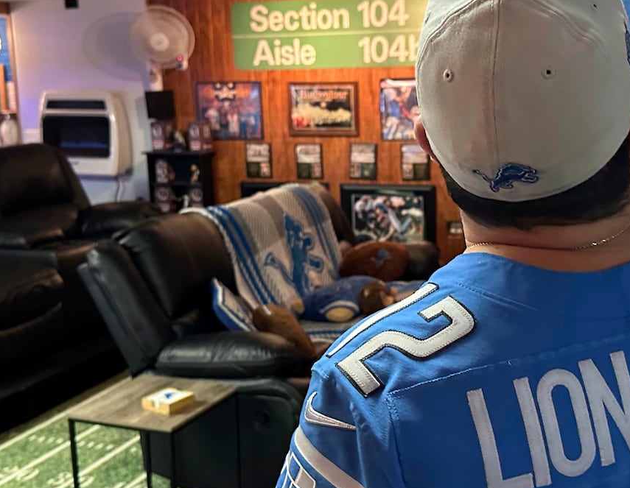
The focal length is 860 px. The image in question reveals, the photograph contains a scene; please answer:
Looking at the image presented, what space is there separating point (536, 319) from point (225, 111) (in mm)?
6721

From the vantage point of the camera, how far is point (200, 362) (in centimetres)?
326

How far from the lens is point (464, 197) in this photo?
813 millimetres

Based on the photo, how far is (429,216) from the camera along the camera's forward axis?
21.9ft

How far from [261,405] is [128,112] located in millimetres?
4911

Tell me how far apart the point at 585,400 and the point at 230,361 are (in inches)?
100

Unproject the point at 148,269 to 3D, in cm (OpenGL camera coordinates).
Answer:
(-69, -10, -367)

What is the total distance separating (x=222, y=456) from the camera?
3.33 meters

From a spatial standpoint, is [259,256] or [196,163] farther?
[196,163]

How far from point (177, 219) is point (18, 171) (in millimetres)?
2398

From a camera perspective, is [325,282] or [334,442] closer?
[334,442]

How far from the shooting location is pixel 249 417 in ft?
10.5

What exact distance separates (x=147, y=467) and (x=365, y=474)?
298cm

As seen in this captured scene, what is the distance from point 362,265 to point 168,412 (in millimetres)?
2336

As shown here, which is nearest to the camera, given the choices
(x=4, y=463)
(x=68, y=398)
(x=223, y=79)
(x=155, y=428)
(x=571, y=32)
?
(x=571, y=32)

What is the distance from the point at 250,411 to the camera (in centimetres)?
320

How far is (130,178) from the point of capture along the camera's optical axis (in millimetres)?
7710

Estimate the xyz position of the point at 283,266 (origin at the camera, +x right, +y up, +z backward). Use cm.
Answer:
(-16, -12, -460)

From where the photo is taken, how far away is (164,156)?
7.39 meters

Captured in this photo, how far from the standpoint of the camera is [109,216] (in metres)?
5.97

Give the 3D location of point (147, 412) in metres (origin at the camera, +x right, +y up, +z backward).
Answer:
(-0.54, -0.55, -2.89)

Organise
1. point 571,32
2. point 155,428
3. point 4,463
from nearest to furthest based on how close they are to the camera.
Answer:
point 571,32 → point 155,428 → point 4,463

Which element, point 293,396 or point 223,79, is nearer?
point 293,396
